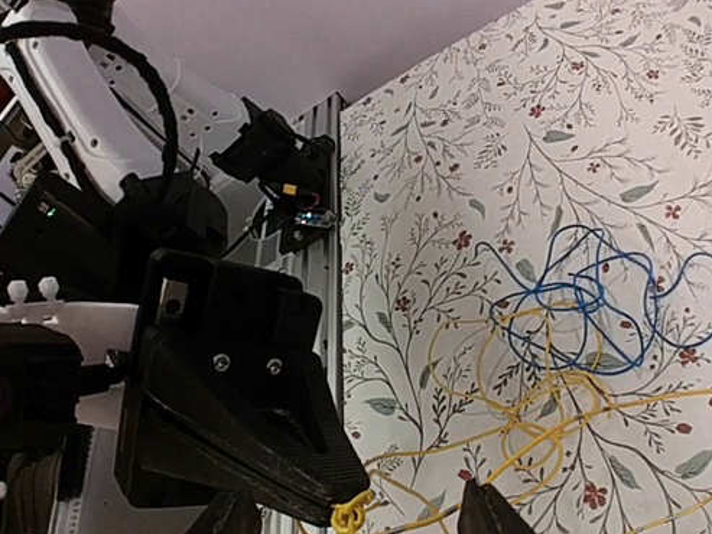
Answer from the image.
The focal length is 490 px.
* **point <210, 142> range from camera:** 502 millimeters
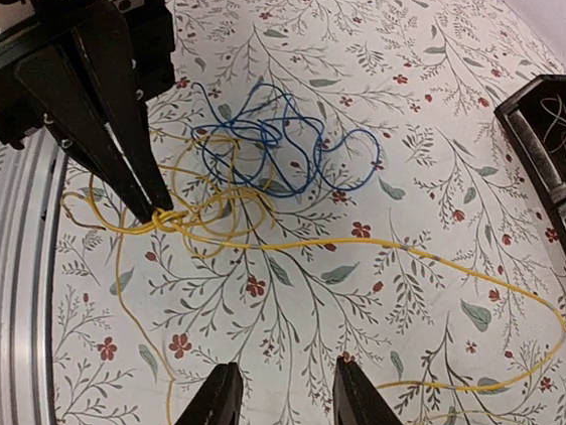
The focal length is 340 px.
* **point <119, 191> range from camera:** 110 millimeters
